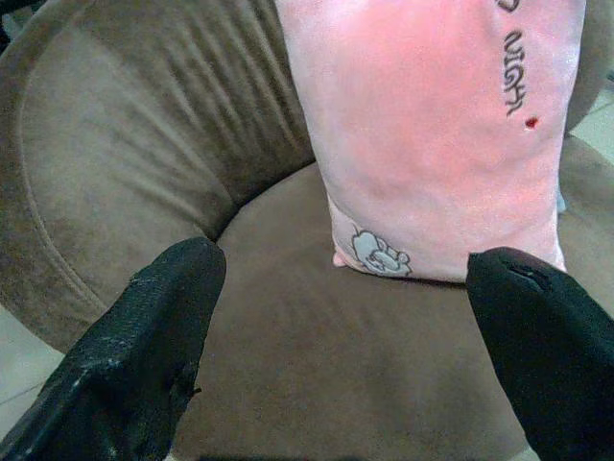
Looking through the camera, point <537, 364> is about 8 centimetres away.
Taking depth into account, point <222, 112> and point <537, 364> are 60 centimetres apart.
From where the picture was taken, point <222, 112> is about 60 centimetres away.
